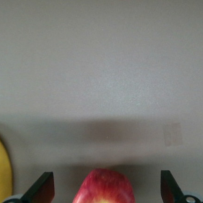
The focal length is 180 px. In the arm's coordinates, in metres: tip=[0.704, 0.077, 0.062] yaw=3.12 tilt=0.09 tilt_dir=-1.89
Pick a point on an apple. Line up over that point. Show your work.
Apple: at (102, 198)
Spot straight below the gripper: (110, 154)
Offset right in the image ≈ -0.006 m
Offset up in the image ≈ -0.025 m
Image right, in the arm's axes = (cos(yaw), sin(yaw)) = (cos(3.12), sin(3.12)) = (-1.000, 0.022)
Image up, in the arm's axes = (-sin(yaw), cos(yaw)) = (-0.022, -1.000)
Move = offset right * image right + offset up * image up = -0.006 * (-1.000, 0.022) + (-0.025) * (-0.022, -1.000) = (0.007, 0.025) m
Target = tip + move = (0.704, 0.077) + (0.007, 0.025) = (0.711, 0.102) m
Distance to move = sqrt(0.007^2 + 0.025^2) = 0.026 m
Already lined up (within 0.02 m)? 0.026 >= 0.02, so no
